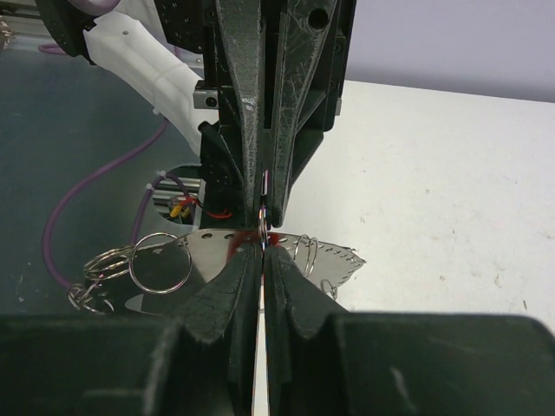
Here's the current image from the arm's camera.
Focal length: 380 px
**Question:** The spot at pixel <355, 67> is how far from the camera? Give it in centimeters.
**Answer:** about 67 cm

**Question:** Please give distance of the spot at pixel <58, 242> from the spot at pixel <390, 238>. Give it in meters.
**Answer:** about 0.43 m

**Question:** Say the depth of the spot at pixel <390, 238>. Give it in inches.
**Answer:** about 20 in

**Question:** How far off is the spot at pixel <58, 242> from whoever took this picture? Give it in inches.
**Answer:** about 18 in

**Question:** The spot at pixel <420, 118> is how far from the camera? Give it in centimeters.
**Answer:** about 64 cm

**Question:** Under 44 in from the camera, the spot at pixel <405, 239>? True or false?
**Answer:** true

